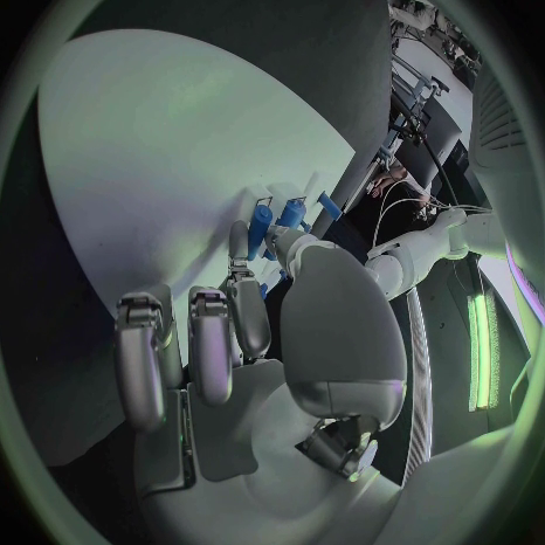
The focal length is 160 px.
which one is more distant the spot at x=232, y=183 or the spot at x=146, y=257
Looks like the spot at x=232, y=183.
From the camera's point of view, is the spot at x=277, y=118 more than 5 cm away? (yes/no)
Yes.
Relative to the camera, is the spot at x=247, y=115 farther off than the spot at x=346, y=177? (yes/no)
No.
Where along the depth axis is the spot at x=225, y=191, counting from the camera?
The camera is 9.6 cm from the spot at x=225, y=191.
The spot at x=227, y=181 — depth?
It's 9.3 cm away.
Say how far the spot at x=146, y=257 is from the spot at x=277, y=118.
Somewhere around 10.9 cm.
